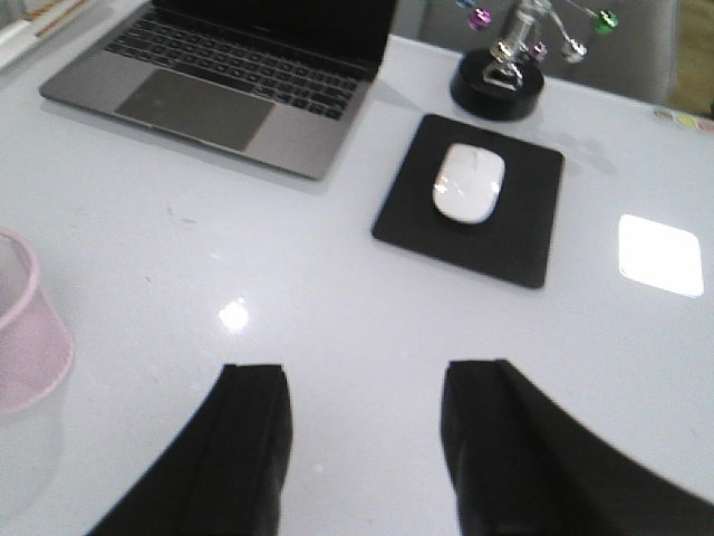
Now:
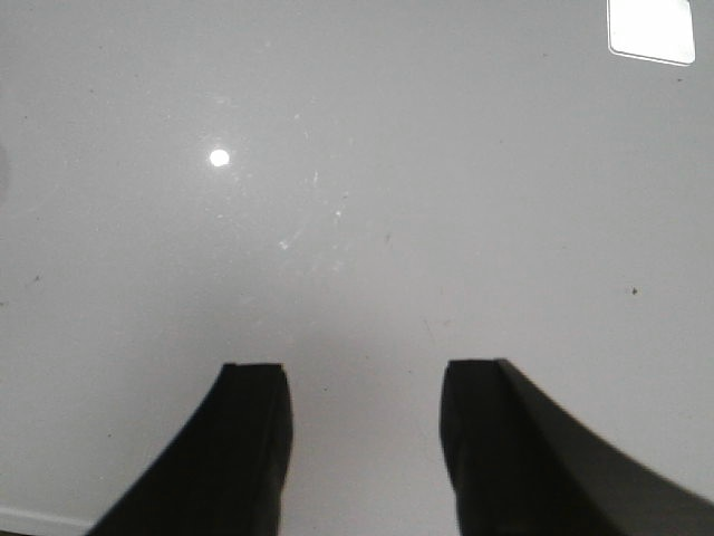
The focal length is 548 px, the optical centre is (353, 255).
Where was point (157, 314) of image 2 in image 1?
out of view
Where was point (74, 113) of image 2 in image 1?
[136, 403]
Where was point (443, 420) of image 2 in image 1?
on the gripper
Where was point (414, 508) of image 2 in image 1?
out of view
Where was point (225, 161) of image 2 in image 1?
hidden
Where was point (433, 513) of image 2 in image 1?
out of view
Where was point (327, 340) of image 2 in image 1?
out of view
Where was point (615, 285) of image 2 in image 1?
out of view
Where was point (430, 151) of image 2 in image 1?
hidden
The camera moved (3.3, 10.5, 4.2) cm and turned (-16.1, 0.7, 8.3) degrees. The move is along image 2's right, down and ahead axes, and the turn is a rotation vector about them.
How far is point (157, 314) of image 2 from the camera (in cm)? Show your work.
Match in image 1: out of view, so can't triangulate
Estimated depth: about 30.8 cm
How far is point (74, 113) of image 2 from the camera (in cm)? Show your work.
Match in image 1: (136, 403)
Lens distortion: small
With the camera's turn undone = (136, 403) rotated by (16.1, -0.7, -8.3) degrees = (149, 275)
Disparity in y = 275 - 113 = 162 px
Pixels from centre = 275 - 255 = 20 px
Depth = (focal length * move down - pixels from centre * move ahead) / disparity = (548 * 10.5 - 20 * 4.2) / 162 = (5754 - 84) / 162 = 5670 / 162 = 35.0 cm
